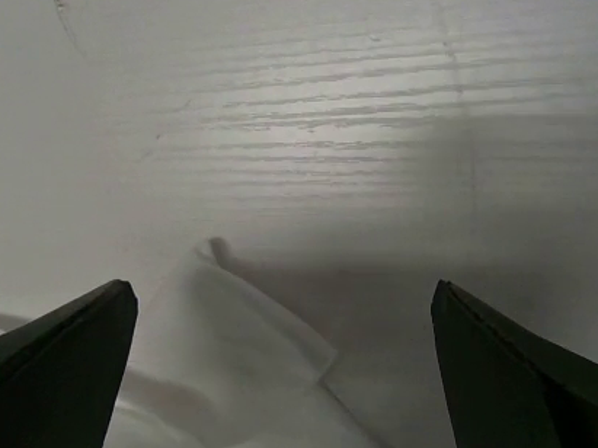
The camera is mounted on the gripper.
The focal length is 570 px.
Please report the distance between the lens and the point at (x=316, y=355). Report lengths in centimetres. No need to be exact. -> 19
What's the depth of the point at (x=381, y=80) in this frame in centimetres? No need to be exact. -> 18
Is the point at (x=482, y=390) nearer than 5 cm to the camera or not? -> No.
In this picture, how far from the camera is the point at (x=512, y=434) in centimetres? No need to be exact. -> 9
